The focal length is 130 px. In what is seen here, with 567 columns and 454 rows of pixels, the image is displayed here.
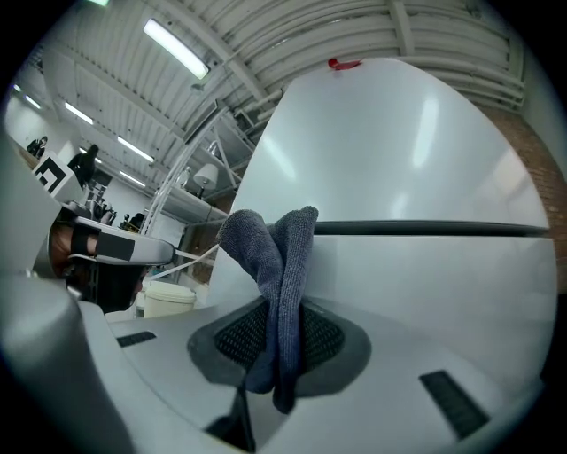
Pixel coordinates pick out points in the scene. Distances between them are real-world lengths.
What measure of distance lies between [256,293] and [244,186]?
0.593 ft

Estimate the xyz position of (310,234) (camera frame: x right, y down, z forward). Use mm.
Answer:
(22, 3, 104)

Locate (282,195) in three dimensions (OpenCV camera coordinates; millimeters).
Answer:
(0, -46, 174)

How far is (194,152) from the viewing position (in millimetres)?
943

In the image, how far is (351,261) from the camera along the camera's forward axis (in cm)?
10.3

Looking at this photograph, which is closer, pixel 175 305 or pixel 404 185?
pixel 404 185

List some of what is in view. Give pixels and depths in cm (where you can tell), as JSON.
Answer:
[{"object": "fridge", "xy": [416, 168]}, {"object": "cloth", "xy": [275, 265], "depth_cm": 9.7}]

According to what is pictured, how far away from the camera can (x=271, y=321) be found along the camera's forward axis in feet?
0.281

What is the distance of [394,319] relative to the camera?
0.071 m

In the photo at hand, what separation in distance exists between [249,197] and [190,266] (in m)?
1.698

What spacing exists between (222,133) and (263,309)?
165.0cm

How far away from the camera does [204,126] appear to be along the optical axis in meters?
1.761

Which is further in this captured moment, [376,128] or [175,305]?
[175,305]

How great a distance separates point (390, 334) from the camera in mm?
68

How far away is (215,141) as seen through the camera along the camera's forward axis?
1.039m

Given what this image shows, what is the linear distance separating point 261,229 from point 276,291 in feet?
0.160

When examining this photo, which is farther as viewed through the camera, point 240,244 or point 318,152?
point 318,152

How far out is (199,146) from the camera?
88.3cm
